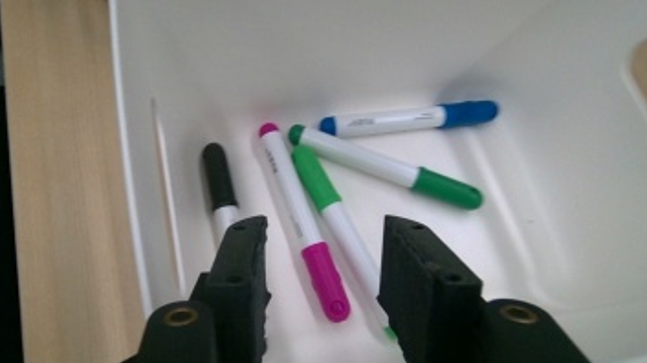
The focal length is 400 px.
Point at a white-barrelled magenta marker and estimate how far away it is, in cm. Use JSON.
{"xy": [316, 255], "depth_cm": 24.0}
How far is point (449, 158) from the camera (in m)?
0.287
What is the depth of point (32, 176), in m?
0.254
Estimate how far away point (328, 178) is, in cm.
26.3
